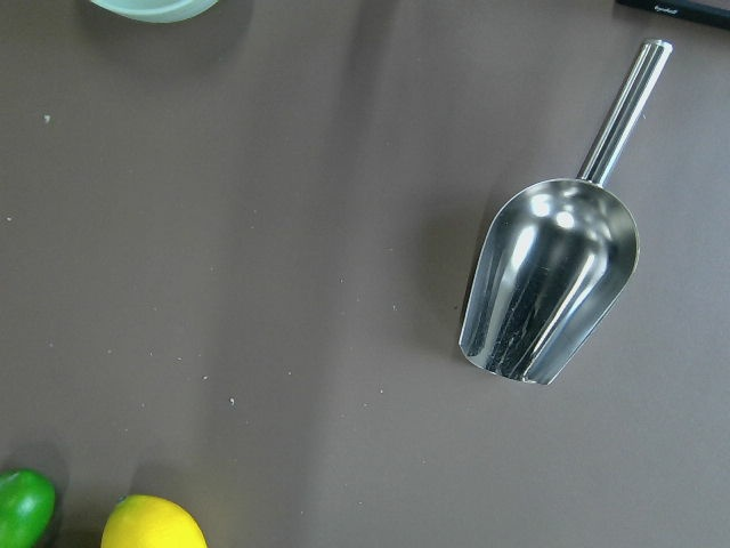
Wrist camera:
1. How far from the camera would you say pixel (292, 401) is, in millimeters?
397 millimeters
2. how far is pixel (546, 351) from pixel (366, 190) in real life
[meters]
0.171 meters
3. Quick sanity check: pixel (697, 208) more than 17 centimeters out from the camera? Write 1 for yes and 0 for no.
1
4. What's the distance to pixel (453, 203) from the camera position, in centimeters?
38.5 centimeters
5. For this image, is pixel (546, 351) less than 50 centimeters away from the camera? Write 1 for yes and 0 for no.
1
